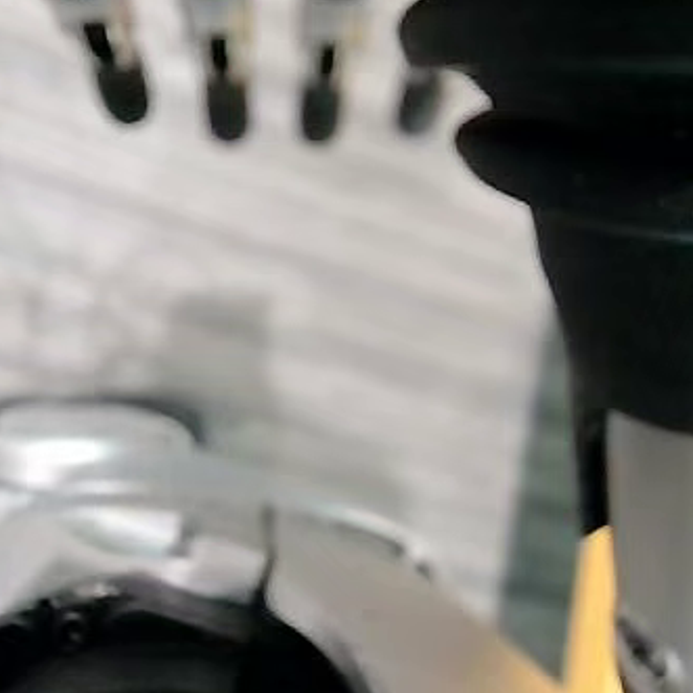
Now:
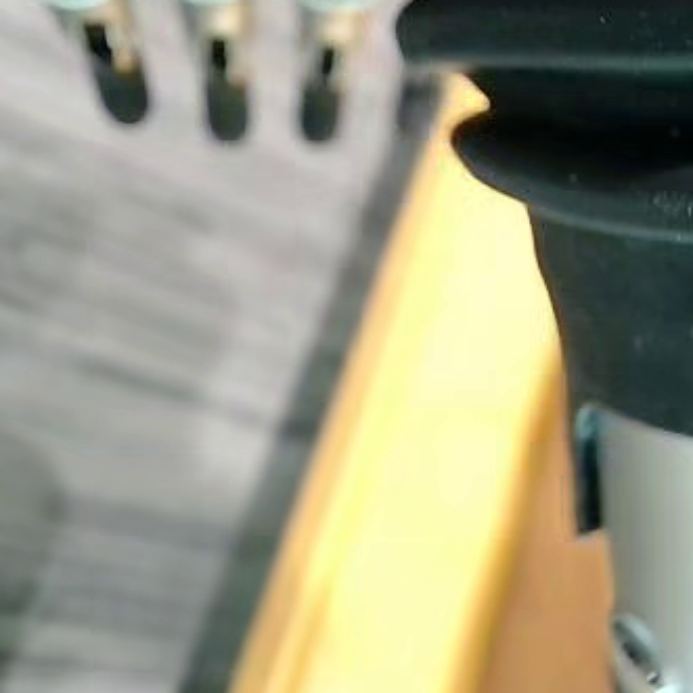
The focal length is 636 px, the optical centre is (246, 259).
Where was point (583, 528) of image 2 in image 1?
on the gripper
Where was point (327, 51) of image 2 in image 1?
on the gripper
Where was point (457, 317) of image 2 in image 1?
hidden
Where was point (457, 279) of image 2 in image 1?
hidden
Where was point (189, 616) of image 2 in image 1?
out of view
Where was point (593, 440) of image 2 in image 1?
on the gripper
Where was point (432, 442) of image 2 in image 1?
hidden
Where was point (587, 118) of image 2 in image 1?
on the gripper
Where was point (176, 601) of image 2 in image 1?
out of view
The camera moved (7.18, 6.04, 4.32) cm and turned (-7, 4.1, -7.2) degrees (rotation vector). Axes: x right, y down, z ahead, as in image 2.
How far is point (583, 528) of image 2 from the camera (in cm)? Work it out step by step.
Same point in image 1: it moves with the camera, so can't triangulate
Estimated depth: about 7.6 cm
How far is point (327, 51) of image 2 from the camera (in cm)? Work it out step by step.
Same point in image 1: it moves with the camera, so can't triangulate
Estimated depth: about 15.3 cm
